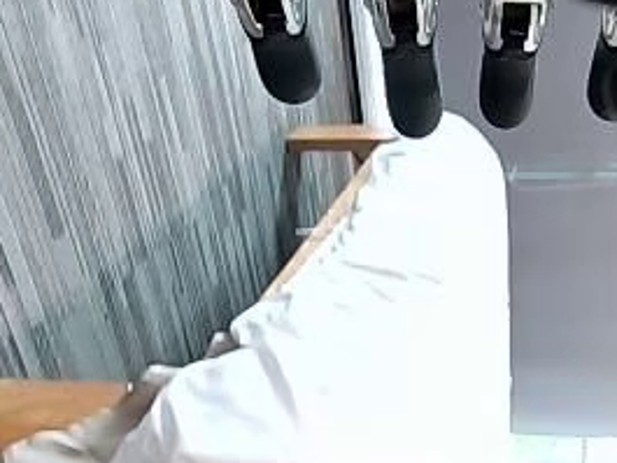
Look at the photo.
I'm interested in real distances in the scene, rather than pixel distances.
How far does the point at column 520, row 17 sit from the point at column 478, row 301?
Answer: Approximately 837 mm
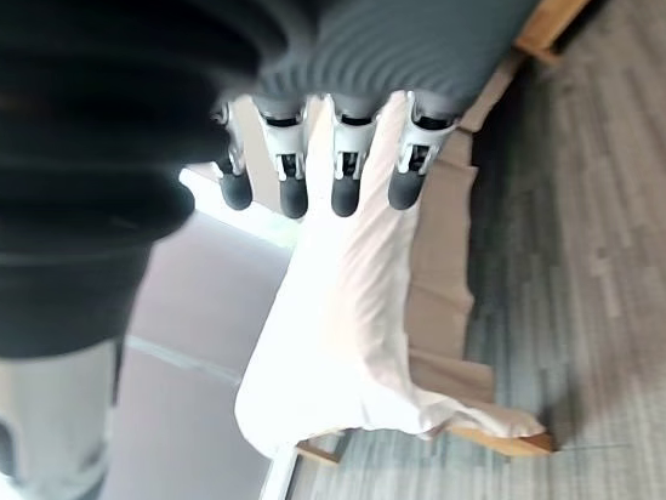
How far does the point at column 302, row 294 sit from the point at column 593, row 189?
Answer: Approximately 682 mm
